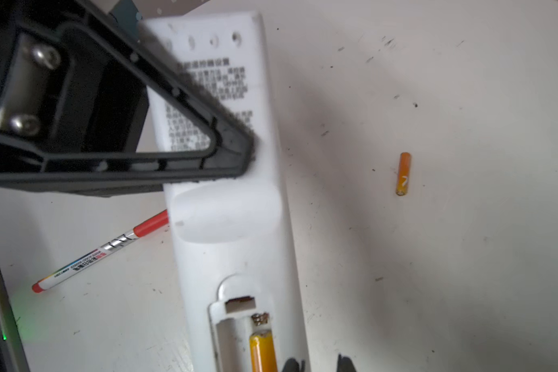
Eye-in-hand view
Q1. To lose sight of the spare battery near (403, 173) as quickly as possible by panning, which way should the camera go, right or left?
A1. left

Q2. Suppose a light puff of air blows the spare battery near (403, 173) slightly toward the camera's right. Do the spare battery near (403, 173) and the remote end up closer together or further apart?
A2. further apart

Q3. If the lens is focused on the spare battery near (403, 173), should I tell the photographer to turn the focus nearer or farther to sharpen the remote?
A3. nearer

